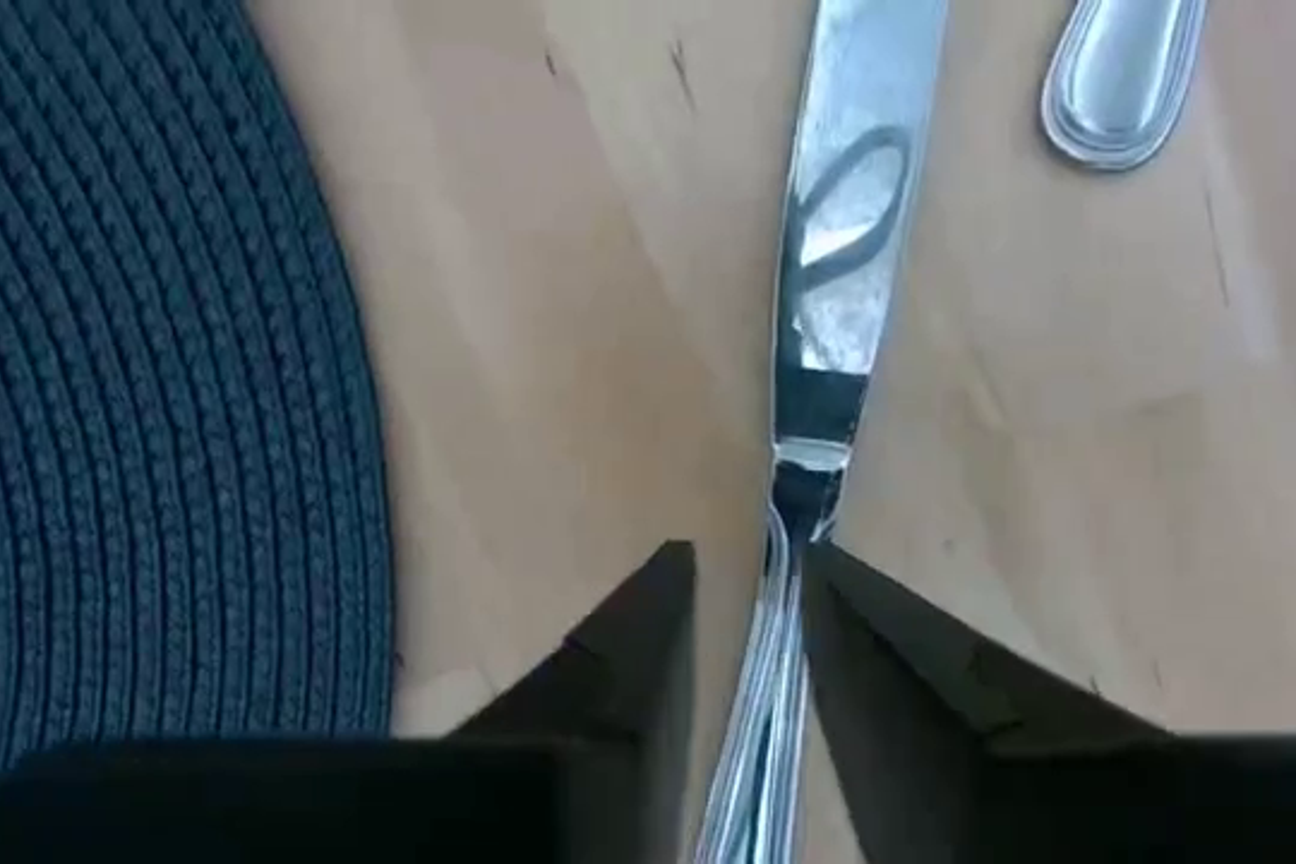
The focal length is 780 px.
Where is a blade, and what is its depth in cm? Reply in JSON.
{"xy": [848, 219], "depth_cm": 11.8}
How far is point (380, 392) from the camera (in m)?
0.125
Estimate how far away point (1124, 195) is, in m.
0.117
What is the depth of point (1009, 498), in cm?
12.6
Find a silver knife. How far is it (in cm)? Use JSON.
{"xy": [841, 265], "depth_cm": 11.9}
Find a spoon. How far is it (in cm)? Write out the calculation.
Location: (1124, 73)
Edge pixels: (1050, 60), (1183, 93)
Apparent size = sqrt((1183 - 1050)^2 + (93 - 60)^2) = 137 px
True size: about 2.1 cm
Depth = focal length * true size / apparent size = 780 * 2.1 / 137 = 12.0 cm
